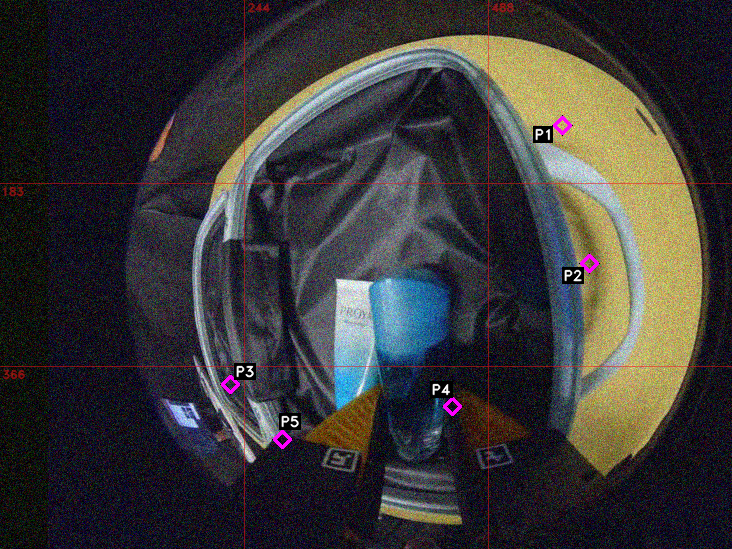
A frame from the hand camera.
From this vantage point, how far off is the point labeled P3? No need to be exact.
Its depth is about 0.34 metres.
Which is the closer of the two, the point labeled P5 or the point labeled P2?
I'd say the point labeled P5.
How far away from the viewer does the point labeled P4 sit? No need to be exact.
The camera is 0.10 metres from the point labeled P4.
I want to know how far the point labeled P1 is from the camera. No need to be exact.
0.12 metres, roughly.
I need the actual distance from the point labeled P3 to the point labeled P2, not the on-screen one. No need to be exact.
Around 0.53 metres.
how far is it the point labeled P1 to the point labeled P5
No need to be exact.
0.31 metres or so.
